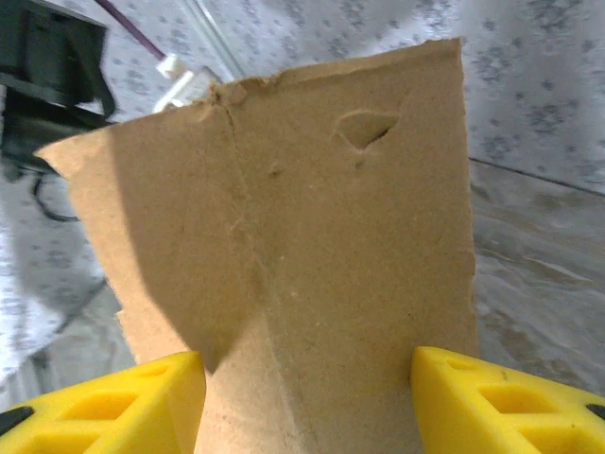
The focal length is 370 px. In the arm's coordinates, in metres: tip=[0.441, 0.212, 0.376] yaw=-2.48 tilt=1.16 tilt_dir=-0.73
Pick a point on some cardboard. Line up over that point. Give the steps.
Cardboard: pixel (278, 222)
Where the gripper would land: (307, 367)
Gap right in the image: about 0.005 m (measured in the arm's xy plane; from this camera angle, the point appears left of the landing spot)
Gap up in the image: about 0.024 m
Image right, in the arm's axes = (cos(yaw), sin(yaw)) = (cos(-2.48), sin(-2.48)) = (-0.789, -0.614)
Image up, in the arm's axes = (-sin(yaw), cos(yaw)) = (0.614, -0.789)
Move = gap right * image right + gap up * image up = 0.005 * (-0.789, -0.614) + 0.024 * (0.614, -0.789) = (0.011, -0.022) m
Target = tip + move = (0.441, 0.212) + (0.011, -0.022) = (0.452, 0.190) m
Distance to move = sqrt(0.011^2 + (-0.022)^2) = 0.025 m
Already lined up (within 0.02 m)? 0.025 >= 0.02, so no
